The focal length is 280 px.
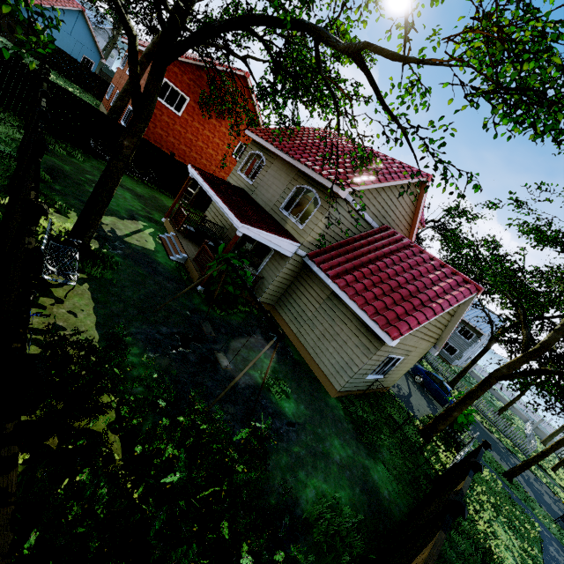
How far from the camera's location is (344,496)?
6891mm

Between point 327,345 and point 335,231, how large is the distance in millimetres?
5033

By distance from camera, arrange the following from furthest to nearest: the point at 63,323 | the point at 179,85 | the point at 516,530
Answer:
1. the point at 179,85
2. the point at 516,530
3. the point at 63,323

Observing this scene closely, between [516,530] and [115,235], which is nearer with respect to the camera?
[115,235]

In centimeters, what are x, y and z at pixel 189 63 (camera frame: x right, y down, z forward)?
(-635, -1496, 1927)

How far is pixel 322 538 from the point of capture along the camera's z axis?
5.45m

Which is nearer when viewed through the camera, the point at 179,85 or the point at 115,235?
the point at 115,235

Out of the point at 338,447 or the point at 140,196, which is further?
the point at 140,196

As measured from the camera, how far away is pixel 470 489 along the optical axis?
39.1ft

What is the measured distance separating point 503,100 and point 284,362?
30.1ft

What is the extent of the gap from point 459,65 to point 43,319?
27.7ft

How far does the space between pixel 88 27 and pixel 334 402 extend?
48004 millimetres

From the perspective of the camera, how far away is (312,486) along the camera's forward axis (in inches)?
257

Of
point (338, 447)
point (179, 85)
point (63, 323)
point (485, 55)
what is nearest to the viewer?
point (63, 323)

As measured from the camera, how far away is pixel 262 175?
15.0m

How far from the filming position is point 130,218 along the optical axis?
12.2 metres

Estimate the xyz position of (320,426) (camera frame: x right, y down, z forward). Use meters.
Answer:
(1.18, 4.44, 8.69)

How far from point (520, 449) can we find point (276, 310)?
2839cm

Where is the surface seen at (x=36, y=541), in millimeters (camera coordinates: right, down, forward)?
(-2001, 2116, 2299)

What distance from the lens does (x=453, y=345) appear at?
39.1 m

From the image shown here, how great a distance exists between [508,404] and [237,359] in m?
34.7

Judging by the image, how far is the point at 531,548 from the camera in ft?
36.4

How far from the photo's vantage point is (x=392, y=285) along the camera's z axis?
11047 millimetres
